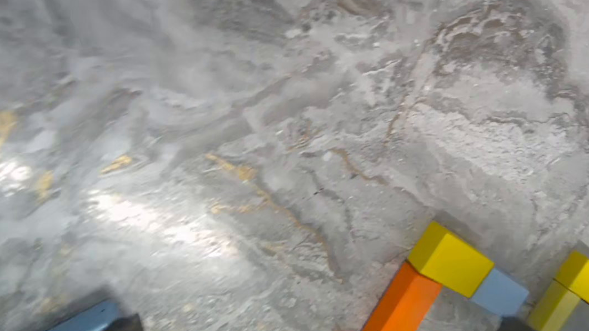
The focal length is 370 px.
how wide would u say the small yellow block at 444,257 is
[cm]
approx. 3.0 centimetres

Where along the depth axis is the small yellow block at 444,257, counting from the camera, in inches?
approx. 9.4 inches

